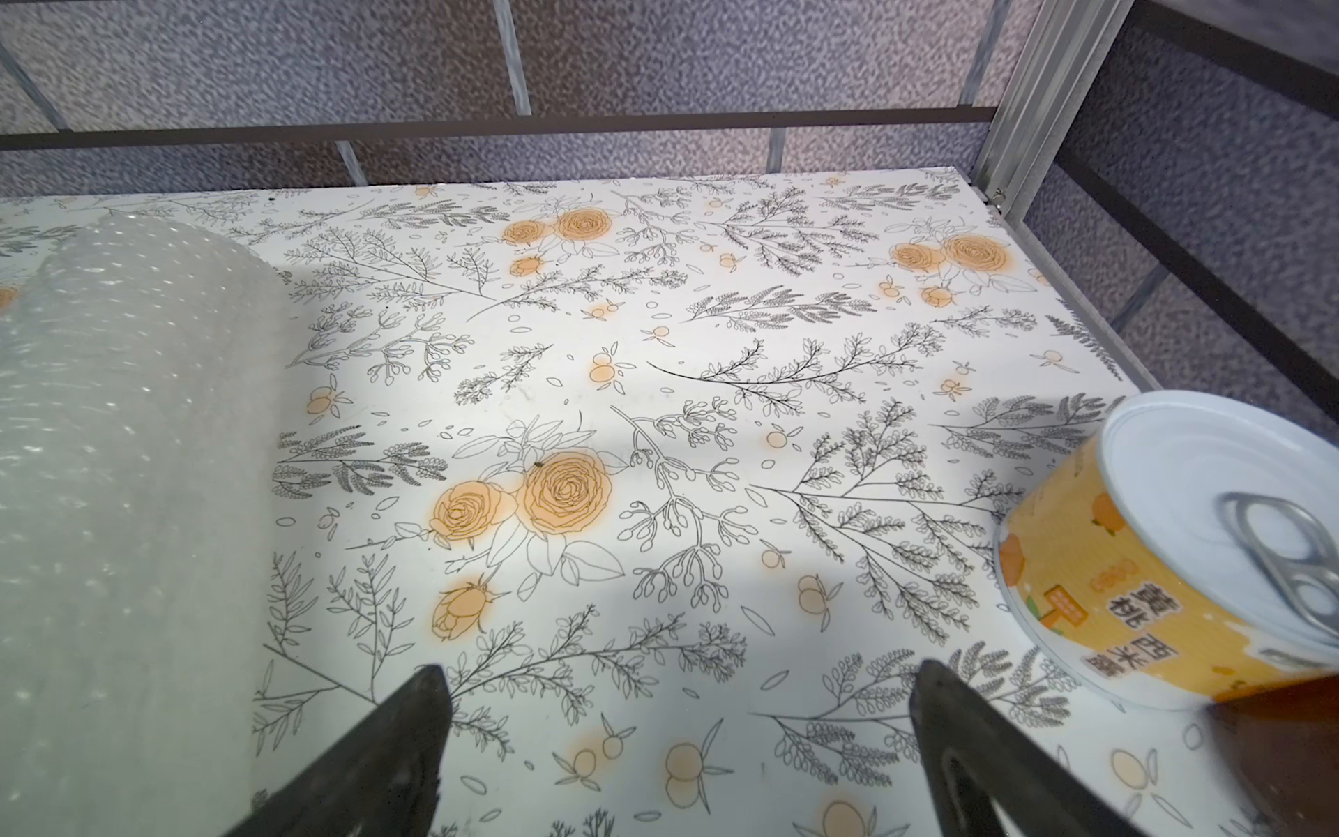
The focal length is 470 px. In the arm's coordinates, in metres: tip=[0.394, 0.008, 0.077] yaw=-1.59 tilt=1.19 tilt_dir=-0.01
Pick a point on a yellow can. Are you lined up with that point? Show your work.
Yellow can: at (1155, 602)
Going straight down, the gripper lands at: (682, 747)
Gap right in the picture ~ 0.130 m
Gap up in the picture ~ 0.026 m
Picture right, in the arm's axes = (cos(yaw), sin(yaw)) = (cos(-1.59), sin(-1.59)) = (-0.019, -1.000)
Picture up, in the arm's axes = (-sin(yaw), cos(yaw)) = (1.000, -0.019)
Move = gap right * picture right + gap up * picture up = 0.130 * (-0.019, -1.000) + 0.026 * (1.000, -0.019) = (0.024, -0.130) m
New position = tip + move = (0.394, 0.008) + (0.024, -0.130) = (0.418, -0.122) m
Length of the move = sqrt(0.024**2 + (-0.130)**2) = 0.132 m
Lined up (within 0.02 m)? 0.132 >= 0.02, so no
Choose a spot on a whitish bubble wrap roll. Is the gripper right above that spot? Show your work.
Whitish bubble wrap roll: at (137, 333)
Going straight down, the gripper lands at: (682, 747)
Gap right in the picture ~ -0.192 m
Gap up in the picture ~ 0.104 m
Picture right, in the arm's axes = (cos(yaw), sin(yaw)) = (cos(-1.59), sin(-1.59)) = (-0.019, -1.000)
Picture up, in the arm's axes = (-sin(yaw), cos(yaw)) = (1.000, -0.019)
Move = gap right * picture right + gap up * picture up = -0.192 * (-0.019, -1.000) + 0.104 * (1.000, -0.019) = (0.108, 0.190) m
New position = tip + move = (0.394, 0.008) + (0.108, 0.190) = (0.502, 0.198) m
Length of the move = sqrt(0.108**2 + 0.190**2) = 0.219 m
Lined up (within 0.02 m)? 0.219 >= 0.02, so no
